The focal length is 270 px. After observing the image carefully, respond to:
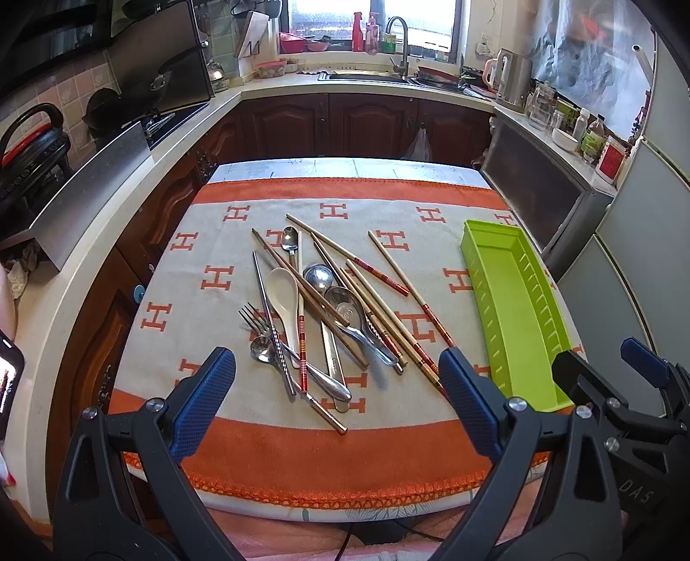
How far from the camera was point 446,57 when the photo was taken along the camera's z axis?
3.616 feet

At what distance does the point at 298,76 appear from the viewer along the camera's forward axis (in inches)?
38.16

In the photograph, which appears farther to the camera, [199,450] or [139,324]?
[139,324]

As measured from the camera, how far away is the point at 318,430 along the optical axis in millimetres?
226

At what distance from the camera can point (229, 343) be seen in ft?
0.928

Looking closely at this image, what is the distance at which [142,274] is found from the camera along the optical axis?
408 mm

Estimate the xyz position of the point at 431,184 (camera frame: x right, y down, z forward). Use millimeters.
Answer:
(194, -183, 513)

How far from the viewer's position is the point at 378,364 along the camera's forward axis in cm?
27.4

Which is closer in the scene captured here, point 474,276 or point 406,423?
point 406,423

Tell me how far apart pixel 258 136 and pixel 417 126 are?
66.2cm

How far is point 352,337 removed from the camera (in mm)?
294

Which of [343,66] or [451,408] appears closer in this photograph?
[451,408]

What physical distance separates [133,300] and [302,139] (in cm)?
88.0

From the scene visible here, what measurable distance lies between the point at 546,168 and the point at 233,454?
41.55 inches

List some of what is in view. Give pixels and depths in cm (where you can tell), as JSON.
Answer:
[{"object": "grey cabinet", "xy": [544, 207], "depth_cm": 67.8}, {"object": "white ceramic spoon", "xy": [283, 298], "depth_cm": 32.2}, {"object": "fork", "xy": [255, 319], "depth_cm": 30.6}, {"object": "long green plastic tray", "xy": [524, 319], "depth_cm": 30.4}, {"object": "sink", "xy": [371, 78]}]

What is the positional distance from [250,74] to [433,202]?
1108mm

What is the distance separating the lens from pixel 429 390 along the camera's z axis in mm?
252

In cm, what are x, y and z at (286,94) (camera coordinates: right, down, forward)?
(-19.7, -67.4, 83.9)
